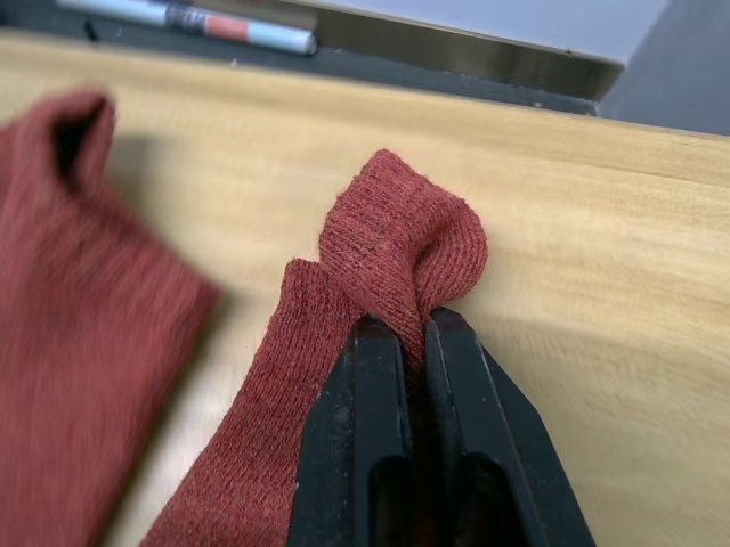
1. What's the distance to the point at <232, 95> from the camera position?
The point at <232, 95> sits about 14.4 cm away.
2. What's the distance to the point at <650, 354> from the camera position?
The point at <650, 354> sits about 10.7 cm away.
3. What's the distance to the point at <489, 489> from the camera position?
The point at <489, 489> sits about 6.0 cm away.
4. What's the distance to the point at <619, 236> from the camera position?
The point at <619, 236> sits about 12.0 cm away.
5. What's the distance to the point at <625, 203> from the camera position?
The point at <625, 203> sits about 12.4 cm away.
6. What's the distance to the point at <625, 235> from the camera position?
The point at <625, 235> sits about 12.0 cm away.
